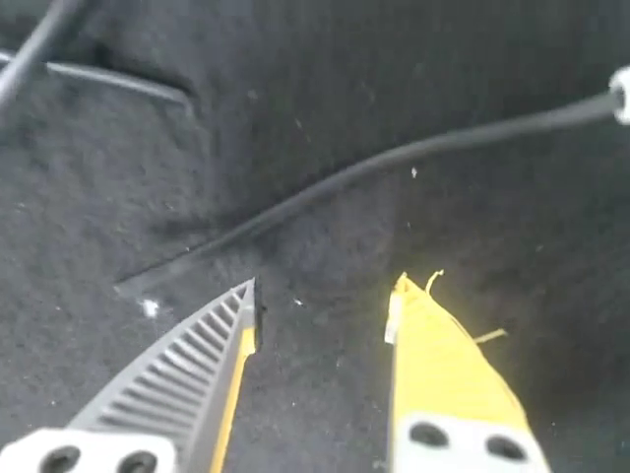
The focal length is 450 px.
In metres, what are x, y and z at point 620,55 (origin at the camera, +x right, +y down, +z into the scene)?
(0.077, -0.042, 0.108)

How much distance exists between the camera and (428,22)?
4.08 inches

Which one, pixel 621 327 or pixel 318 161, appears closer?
pixel 318 161

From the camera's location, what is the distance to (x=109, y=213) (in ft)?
0.402

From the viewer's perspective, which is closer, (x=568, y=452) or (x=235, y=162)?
(x=235, y=162)

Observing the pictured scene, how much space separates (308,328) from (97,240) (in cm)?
6.8

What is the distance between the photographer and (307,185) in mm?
121

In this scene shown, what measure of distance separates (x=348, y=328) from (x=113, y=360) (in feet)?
0.252

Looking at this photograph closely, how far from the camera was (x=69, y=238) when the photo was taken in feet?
0.412

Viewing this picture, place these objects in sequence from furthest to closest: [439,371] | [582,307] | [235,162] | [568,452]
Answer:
[568,452]
[582,307]
[235,162]
[439,371]

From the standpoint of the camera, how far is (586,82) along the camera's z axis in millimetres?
111

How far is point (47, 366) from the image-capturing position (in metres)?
0.146

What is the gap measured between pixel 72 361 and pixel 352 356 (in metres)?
0.091

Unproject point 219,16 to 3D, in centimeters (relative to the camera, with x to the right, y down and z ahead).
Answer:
(-1.9, -4.8, 10.1)

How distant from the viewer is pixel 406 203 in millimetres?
124

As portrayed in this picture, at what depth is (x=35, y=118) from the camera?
0.363 feet

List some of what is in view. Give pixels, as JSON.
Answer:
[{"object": "cord", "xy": [394, 158]}]

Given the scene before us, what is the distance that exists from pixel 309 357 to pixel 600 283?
0.094 m
